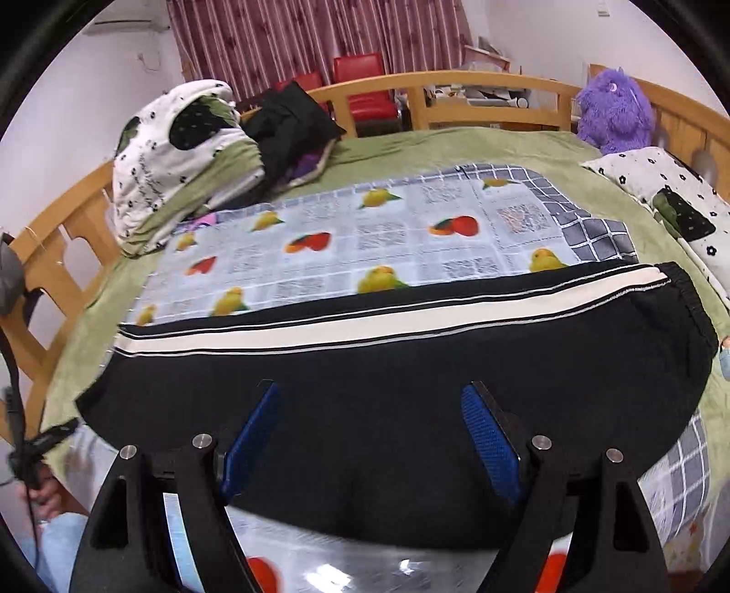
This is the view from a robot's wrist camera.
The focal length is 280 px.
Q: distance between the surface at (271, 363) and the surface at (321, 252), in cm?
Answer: approximately 21.2 centimetres
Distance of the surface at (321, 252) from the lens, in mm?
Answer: approximately 443 millimetres
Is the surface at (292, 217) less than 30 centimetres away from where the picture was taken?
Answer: no
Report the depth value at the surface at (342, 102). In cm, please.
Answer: approximately 80.6 centimetres
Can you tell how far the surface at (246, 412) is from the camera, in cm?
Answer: approximately 8.6 centimetres
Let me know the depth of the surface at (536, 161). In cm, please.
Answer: approximately 62.8 centimetres
